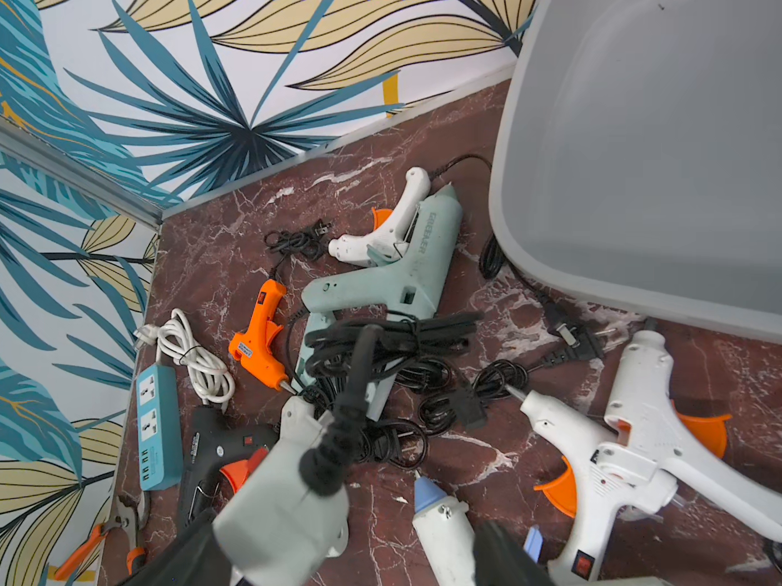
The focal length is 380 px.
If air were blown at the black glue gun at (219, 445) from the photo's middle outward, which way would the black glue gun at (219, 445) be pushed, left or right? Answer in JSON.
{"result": "left"}
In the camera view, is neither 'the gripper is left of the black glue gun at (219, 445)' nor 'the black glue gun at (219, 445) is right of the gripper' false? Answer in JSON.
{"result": "no"}
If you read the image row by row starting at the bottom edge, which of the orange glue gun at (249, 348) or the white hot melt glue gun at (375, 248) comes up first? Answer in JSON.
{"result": "the orange glue gun"}
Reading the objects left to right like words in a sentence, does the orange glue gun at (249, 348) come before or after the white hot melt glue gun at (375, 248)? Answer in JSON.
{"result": "before"}
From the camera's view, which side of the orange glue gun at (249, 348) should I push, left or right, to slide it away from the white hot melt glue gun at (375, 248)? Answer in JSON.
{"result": "right"}
